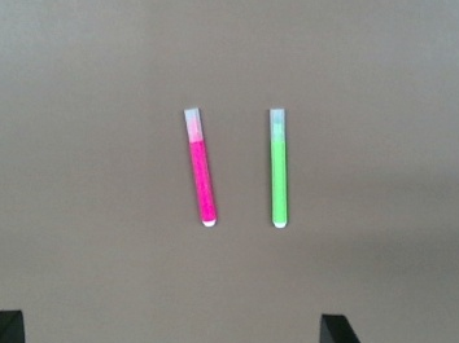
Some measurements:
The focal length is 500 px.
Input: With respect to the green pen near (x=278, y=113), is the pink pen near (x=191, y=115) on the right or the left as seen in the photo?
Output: Left
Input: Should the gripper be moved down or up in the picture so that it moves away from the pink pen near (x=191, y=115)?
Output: Down
